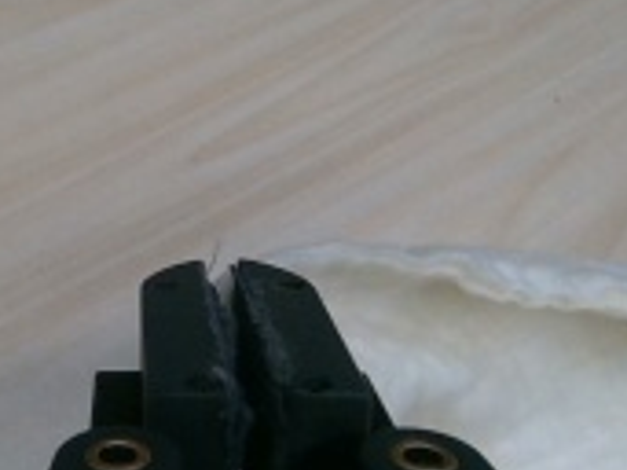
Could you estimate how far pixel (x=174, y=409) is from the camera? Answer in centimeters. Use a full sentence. From where the picture was taken, pixel (x=174, y=409) is about 7.9 centimeters away.
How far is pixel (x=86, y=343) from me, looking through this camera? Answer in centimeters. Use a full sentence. The range from the camera to pixel (x=86, y=343) is 16.2 centimeters.
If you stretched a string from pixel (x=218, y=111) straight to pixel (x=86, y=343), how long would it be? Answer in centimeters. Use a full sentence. distance from pixel (x=218, y=111) to pixel (x=86, y=343) is roughly 7.5 centimeters
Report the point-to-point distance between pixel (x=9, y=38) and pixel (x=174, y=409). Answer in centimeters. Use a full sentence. The distance of pixel (x=9, y=38) from pixel (x=174, y=409) is about 16.3 centimeters.
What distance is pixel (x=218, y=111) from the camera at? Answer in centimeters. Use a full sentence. From the lens, pixel (x=218, y=111) is about 20.8 centimeters away.
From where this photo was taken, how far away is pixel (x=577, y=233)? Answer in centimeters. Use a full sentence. The depth at pixel (x=577, y=233) is 21.1 centimeters.
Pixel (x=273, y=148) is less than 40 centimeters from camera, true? Yes
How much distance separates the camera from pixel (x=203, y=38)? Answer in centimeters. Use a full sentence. The distance between the lens and pixel (x=203, y=38) is 22.4 centimeters.
